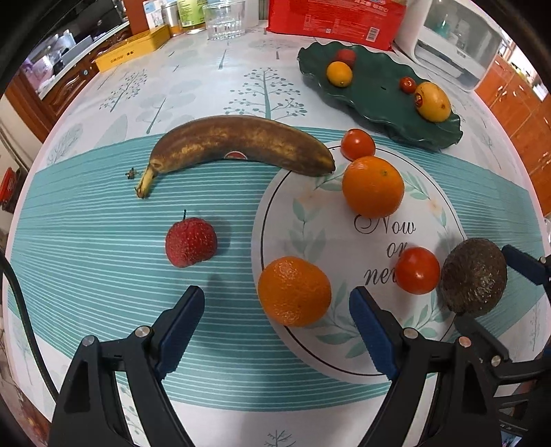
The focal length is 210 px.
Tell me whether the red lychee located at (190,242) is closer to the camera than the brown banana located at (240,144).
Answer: yes
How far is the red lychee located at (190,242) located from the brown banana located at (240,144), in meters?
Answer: about 0.076 m
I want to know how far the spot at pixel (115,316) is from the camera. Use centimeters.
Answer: about 11.8 cm
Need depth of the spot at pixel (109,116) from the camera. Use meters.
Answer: about 0.194 m
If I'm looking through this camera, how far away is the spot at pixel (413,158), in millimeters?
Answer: about 176 mm
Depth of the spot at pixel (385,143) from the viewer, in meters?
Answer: about 0.180 m
